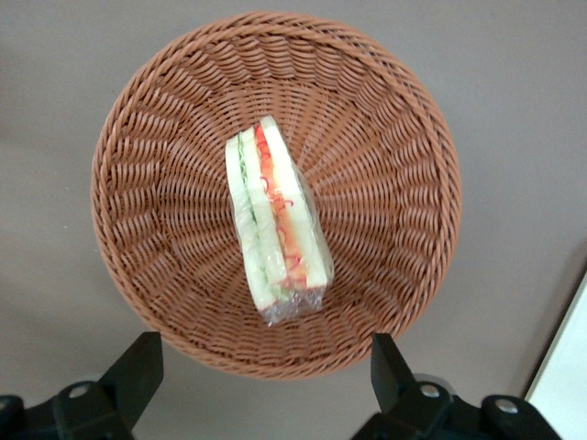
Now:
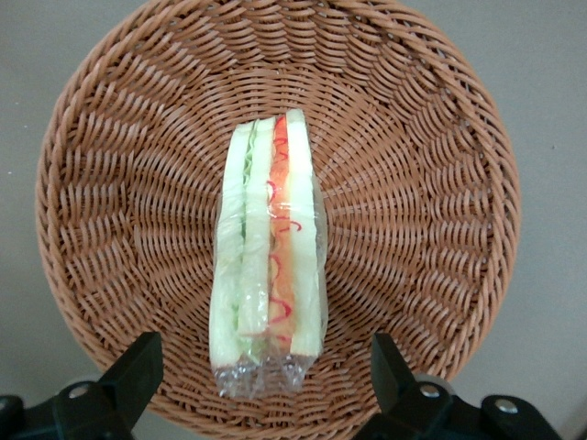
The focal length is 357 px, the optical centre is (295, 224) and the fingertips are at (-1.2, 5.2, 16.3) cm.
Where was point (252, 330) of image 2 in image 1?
[278, 279]
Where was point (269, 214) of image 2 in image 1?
[268, 200]
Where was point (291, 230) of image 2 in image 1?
[286, 207]
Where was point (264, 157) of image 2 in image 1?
[253, 159]
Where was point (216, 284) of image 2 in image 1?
[246, 257]
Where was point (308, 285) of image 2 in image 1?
[307, 240]
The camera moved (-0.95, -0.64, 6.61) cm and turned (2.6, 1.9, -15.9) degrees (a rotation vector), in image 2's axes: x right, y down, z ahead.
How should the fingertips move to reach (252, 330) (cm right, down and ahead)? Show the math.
In image 1: (278, 279)
Lens distortion: small
Without the rotation = (278, 279) rotated by (-2.6, -1.9, 15.9) degrees = (249, 287)
Disparity in y = 287 - 330 = -43 px
Pixels from centre = 287 - 224 = 63 px
Depth = (focal length · move down - pixels from centre · move ahead) / disparity = (357 · (-0.64) - 63 · 6.61) / (-43) = (-228.48 - 416.43) / (-43) = -644.91 / (-43) = 15.0 cm
Right of the camera = (x - centre x) · depth / focal length = (252 - 295) · 15.0 / 357 = -1.8 cm
Down from the camera = (y - centre y) · depth / focal length = (330 - 224) · 15.0 / 357 = 4.5 cm
From the fingertips = (right, down, depth) - fingertips = (-1.8, 4.5, 15.0) - (-1.2, 5.2, 16.3) = (-0.6, -0.7, -1.3) cm
Would the fingertips close on that exact spot? yes
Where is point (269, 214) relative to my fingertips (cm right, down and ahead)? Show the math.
In image 1: (268, 200)
Lens distortion: small
Without the rotation = (268, 200) rotated by (-2.6, -1.9, 15.9) degrees = (262, 208)
Disparity in x = 262 - 269 = -7 px, too small to triangulate
Estimated depth ≈ 17.4 cm
Right of the camera = (x - centre x) · depth / focal length = (269 - 295) · 17.4 / 357 = -1.3 cm
Down from the camera = (y - centre y) · depth / focal length = (214 - 224) · 17.4 / 357 = -0.5 cm
From the fingertips = (right, down, depth) - fingertips = (-1.3, -0.5, 17.4) - (-1.2, 5.2, 16.3) = (-0.1, -5.7, 1.1) cm
Would the fingertips close on that exact spot? no
